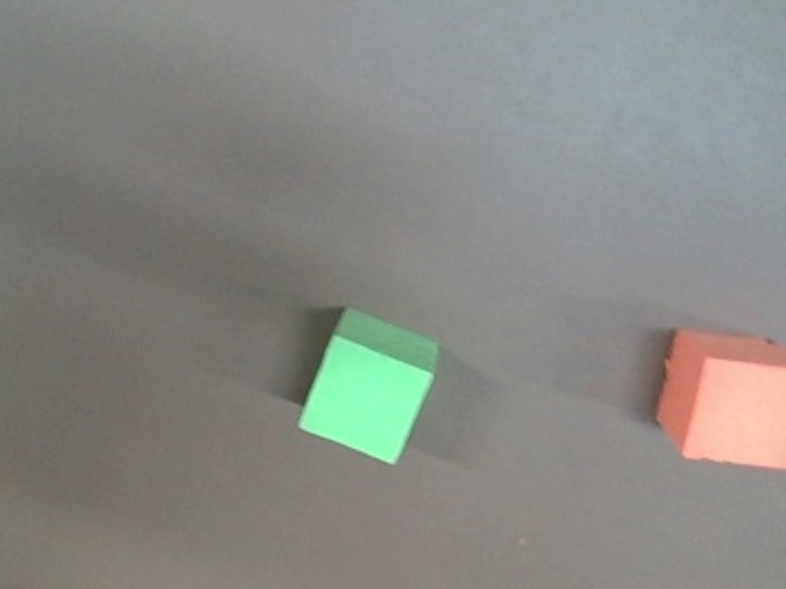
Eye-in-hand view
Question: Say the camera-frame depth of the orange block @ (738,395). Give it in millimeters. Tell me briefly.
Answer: Its depth is about 453 millimetres.

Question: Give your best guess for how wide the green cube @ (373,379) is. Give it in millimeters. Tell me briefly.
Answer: Around 61 millimetres across.

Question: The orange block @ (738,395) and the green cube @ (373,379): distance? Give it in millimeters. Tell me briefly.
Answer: Somewhere around 197 millimetres.

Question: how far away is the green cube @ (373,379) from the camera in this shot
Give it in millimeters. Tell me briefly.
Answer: Its depth is about 469 millimetres.

